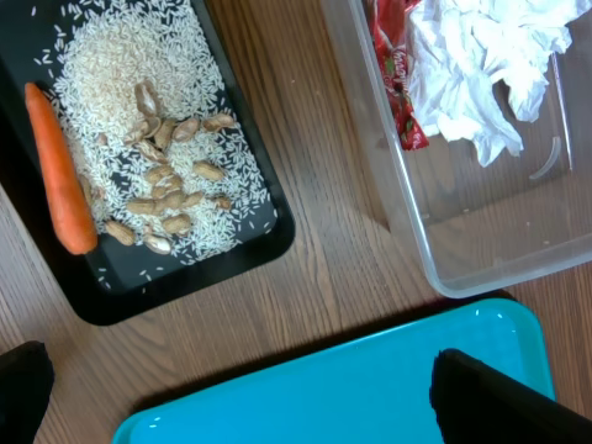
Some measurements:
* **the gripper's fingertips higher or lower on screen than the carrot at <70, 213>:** lower
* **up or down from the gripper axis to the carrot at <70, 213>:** down
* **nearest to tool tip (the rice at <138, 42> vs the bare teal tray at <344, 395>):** the rice
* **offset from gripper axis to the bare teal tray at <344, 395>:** right 97 mm, down 246 mm
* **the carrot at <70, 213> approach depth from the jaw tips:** 209 mm
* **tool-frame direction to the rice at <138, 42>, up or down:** up
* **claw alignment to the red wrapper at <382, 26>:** right 96 mm, up 73 mm
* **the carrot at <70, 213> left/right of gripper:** left
